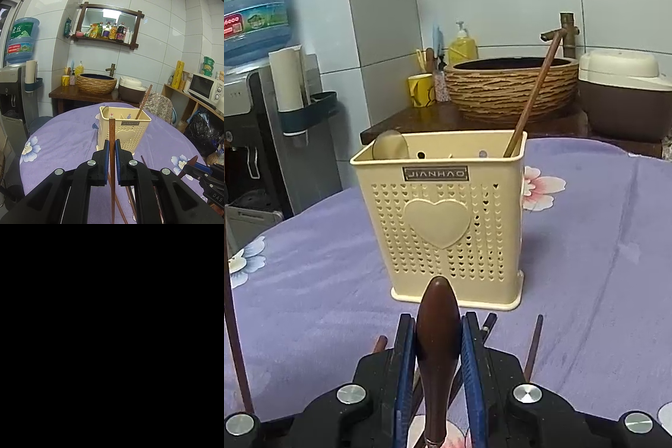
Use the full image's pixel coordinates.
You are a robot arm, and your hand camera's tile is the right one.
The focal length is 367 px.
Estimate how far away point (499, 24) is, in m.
1.097
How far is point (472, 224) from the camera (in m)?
0.299
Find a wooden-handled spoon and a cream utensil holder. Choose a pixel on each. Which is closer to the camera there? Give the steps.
Wooden-handled spoon: pixel (437, 342), depth ~ 11.3 cm
Cream utensil holder: pixel (440, 216), depth ~ 30.1 cm
Comparison: 11.3 < 30.1
Closer: wooden-handled spoon
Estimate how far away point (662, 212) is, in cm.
43.2
